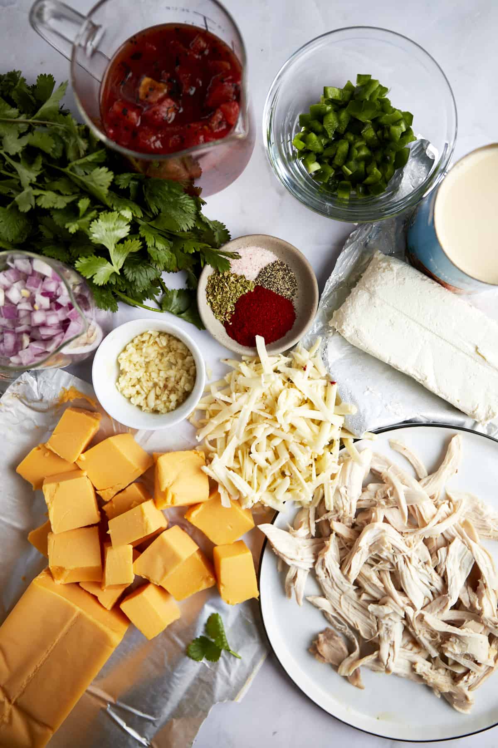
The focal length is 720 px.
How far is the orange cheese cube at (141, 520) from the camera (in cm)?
45.5
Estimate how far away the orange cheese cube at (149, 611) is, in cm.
46.0
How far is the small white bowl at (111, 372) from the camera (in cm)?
45.8
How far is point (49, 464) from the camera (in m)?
0.47
